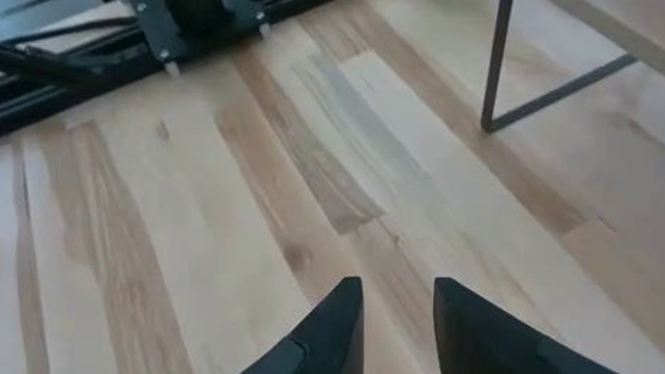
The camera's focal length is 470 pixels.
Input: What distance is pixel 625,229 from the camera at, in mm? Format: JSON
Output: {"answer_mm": 320}
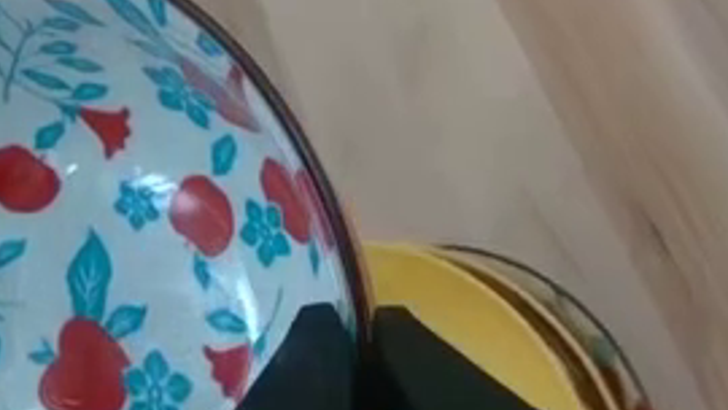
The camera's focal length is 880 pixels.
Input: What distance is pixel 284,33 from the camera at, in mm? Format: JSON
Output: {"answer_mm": 362}
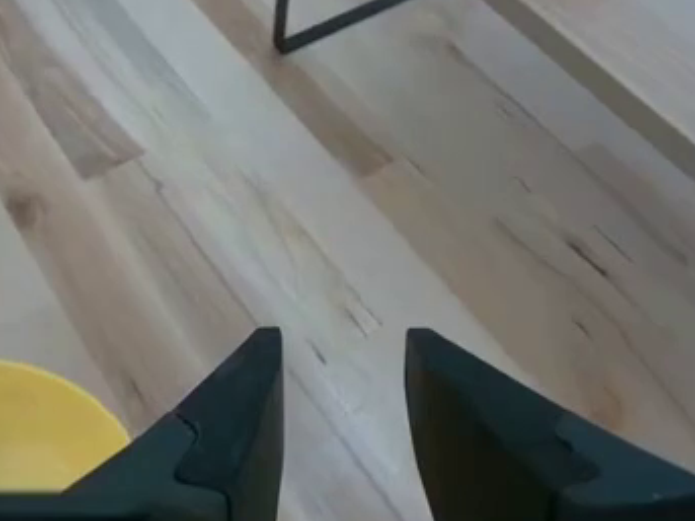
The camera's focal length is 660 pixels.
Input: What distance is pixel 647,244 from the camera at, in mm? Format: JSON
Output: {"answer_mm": 397}
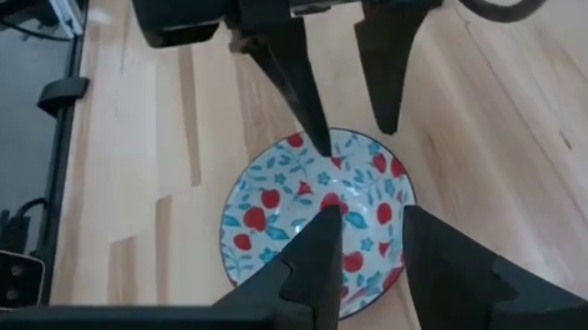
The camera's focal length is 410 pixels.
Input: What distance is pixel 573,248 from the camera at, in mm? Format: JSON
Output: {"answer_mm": 231}
